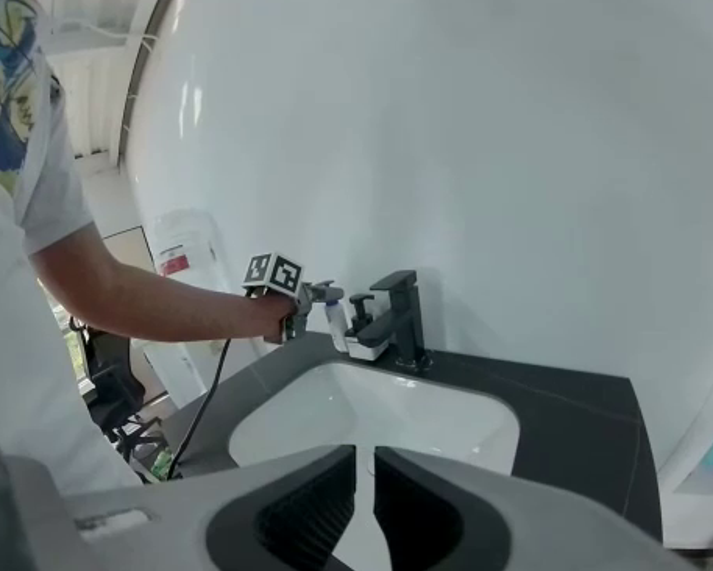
(1) How far off is the spot at pixel (570, 373) from whoever took this picture?
(A) 28.8 cm
(B) 16.6 cm
Solution: (A) 28.8 cm
(2) How far off is the spot at pixel (562, 177) from whoever took this picture?
(A) 59.5 cm
(B) 39.5 cm
(C) 17.4 cm
(D) 26.3 cm
Solution: (D) 26.3 cm
(3) Which is closer: the spot at pixel (211, 163), the spot at pixel (275, 482)?
(A) the spot at pixel (211, 163)
(B) the spot at pixel (275, 482)
Solution: (B) the spot at pixel (275, 482)
(4) What distance separates the spot at pixel (333, 442) from the camera?
(A) 40.5 cm
(B) 89.2 cm
(C) 60.1 cm
(D) 27.3 cm
Solution: (A) 40.5 cm
(5) The spot at pixel (549, 244) — depth?
(A) 15.2 cm
(B) 29.6 cm
Solution: (B) 29.6 cm
